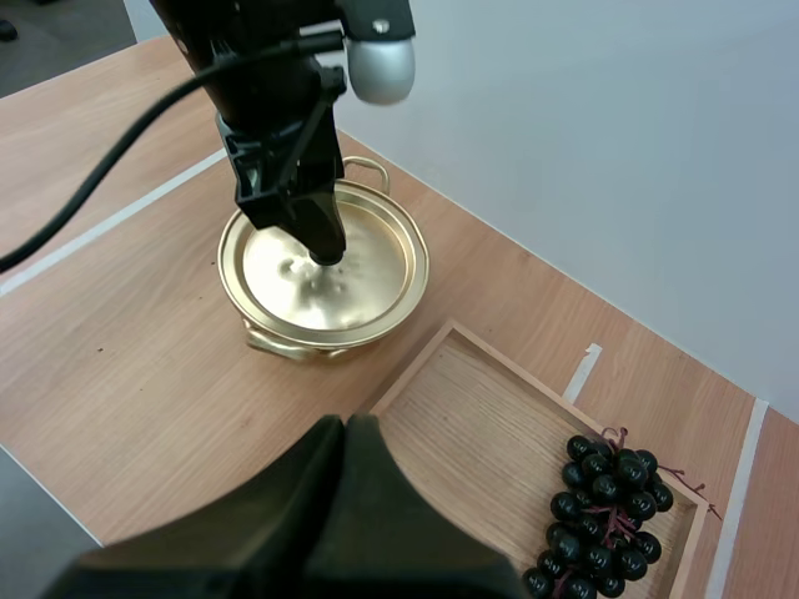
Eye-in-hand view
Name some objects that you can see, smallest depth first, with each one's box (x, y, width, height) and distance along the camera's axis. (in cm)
- black grape bunch: [523, 436, 151, 163]; 33.7 cm
- gold metal pot: [217, 157, 212, 202]; 36.8 cm
- wooden tray: [372, 322, 335, 277]; 40.1 cm

